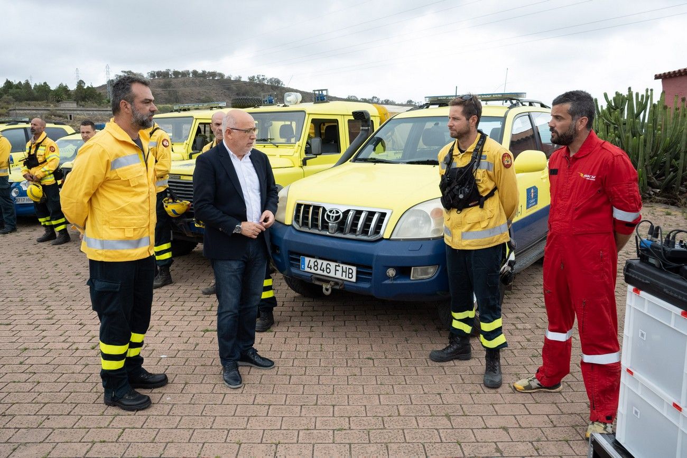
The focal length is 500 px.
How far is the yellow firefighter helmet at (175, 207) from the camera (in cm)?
577.7
